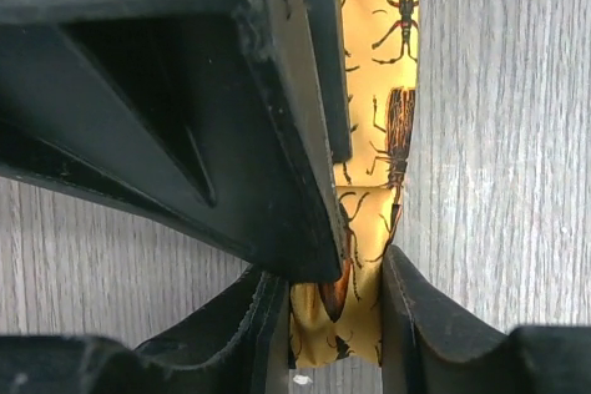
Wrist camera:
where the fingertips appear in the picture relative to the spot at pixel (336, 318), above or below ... above
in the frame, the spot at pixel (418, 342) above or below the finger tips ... below
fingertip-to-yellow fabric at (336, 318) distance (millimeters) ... 27
